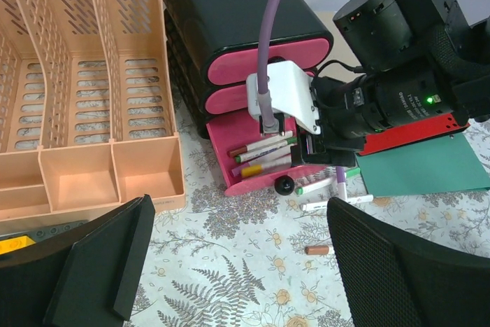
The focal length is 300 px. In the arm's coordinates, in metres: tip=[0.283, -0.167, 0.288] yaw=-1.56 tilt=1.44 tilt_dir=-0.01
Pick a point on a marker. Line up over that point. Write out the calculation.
Marker: at (242, 148)
Going straight down, the gripper lands at: (205, 292)
Error right in the picture ≈ 0.042 m
Error up in the picture ≈ 0.207 m
Picture right, in the arm's axes = (cos(yaw), sin(yaw)) = (cos(-1.56), sin(-1.56)) = (0.011, -1.000)
Picture up, in the arm's axes = (-sin(yaw), cos(yaw)) = (1.000, 0.011)
Move = error right × picture right + error up × picture up = 0.042 × (0.011, -1.000) + 0.207 × (1.000, 0.011) = (0.207, -0.040) m
Target = tip + move = (0.283, -0.167) + (0.207, -0.040) = (0.490, -0.207) m
Length of the move = √(0.207² + (-0.040)²) = 0.211 m
Lined up before moving (within 0.02 m)? 0.211 ≥ 0.02, so no
